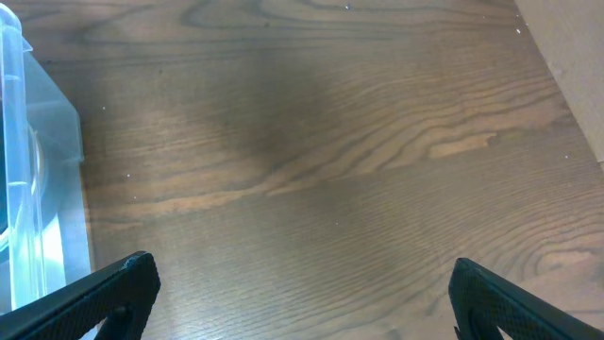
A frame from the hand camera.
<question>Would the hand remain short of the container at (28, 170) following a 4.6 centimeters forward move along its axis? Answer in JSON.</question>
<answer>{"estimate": true}</answer>
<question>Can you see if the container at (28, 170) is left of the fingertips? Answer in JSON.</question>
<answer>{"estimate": true}</answer>
